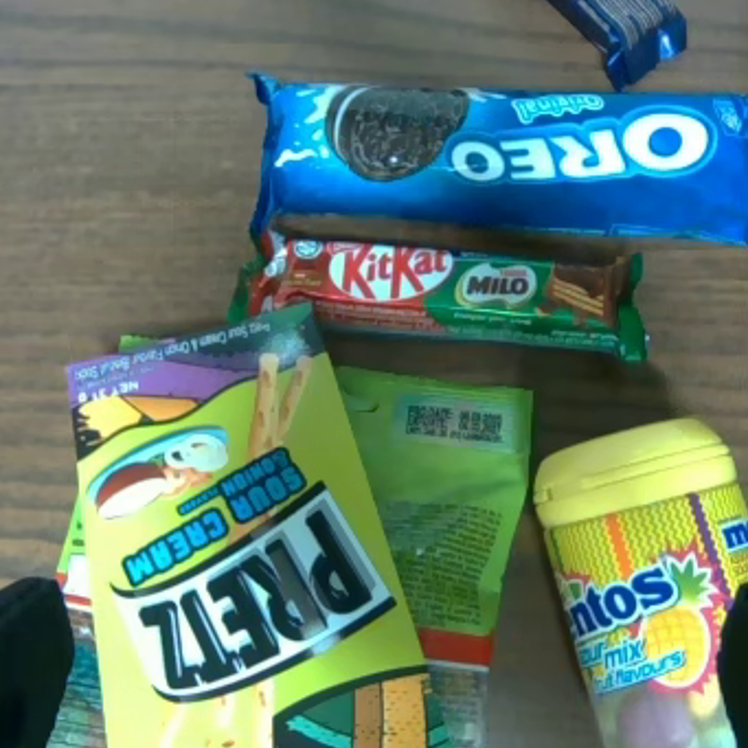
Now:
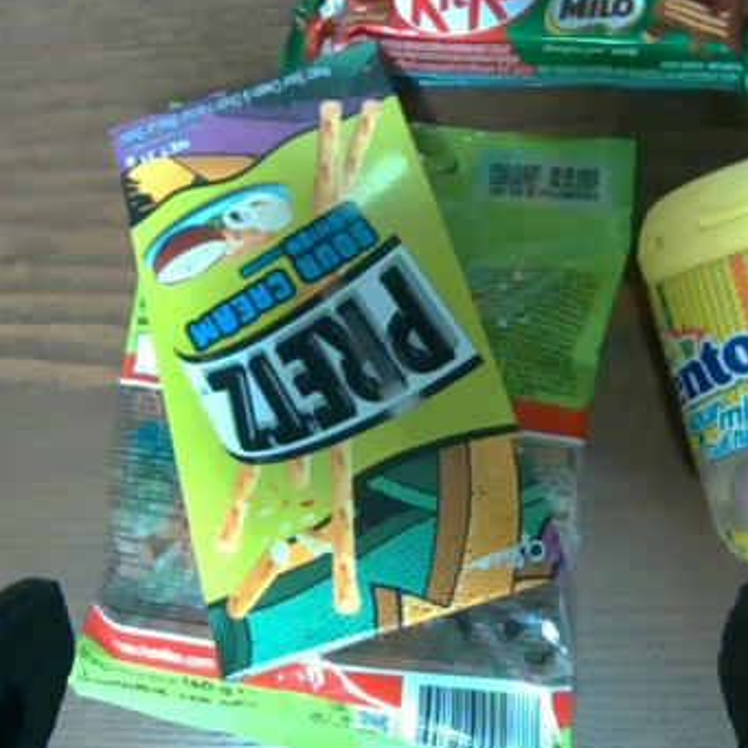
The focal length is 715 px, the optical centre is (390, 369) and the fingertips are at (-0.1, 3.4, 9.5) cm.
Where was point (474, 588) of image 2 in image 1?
out of view
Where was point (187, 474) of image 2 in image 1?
[111, 707]
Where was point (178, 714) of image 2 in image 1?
out of view
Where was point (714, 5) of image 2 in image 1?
[591, 289]
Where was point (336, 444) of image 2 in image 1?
[259, 682]
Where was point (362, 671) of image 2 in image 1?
out of view
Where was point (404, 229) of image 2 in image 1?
[329, 475]
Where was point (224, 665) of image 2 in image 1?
out of view
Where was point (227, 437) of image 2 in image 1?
[154, 674]
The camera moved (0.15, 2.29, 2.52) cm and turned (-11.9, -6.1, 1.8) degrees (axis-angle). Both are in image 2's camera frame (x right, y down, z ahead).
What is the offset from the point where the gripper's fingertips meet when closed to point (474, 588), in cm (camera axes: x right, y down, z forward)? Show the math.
In image 1: out of view, so can't triangulate
Estimated depth: about 15.3 cm
Right of the camera = (x - centre x) * depth / focal length = (474 - 390) * 15.3 / 715 = 1.8 cm
Down from the camera = (y - centre y) * depth / focal length = (588 - 369) * 15.3 / 715 = 4.7 cm
From the fingertips = (right, down, depth) - fingertips = (1.8, 4.7, 15.3) - (-0.1, 3.4, 9.5) = (1.9, 1.3, 5.8) cm
If I closed now, would that point be between the fingertips? no
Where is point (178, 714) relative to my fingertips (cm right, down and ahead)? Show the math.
In image 1: out of view, so can't triangulate
Estimated depth: about 19.3 cm
Right of the camera = (x - centre x) * depth / focal length = (178 - 390) * 19.3 / 715 = -5.7 cm
Down from the camera = (y - centre y) * depth / focal length = (714 - 369) * 19.3 / 715 = 9.3 cm
From the fingertips = (right, down, depth) - fingertips = (-5.7, 9.3, 19.3) - (-0.1, 3.4, 9.5) = (-5.6, 5.9, 9.8) cm
If I closed now, would that point be between the fingertips? no
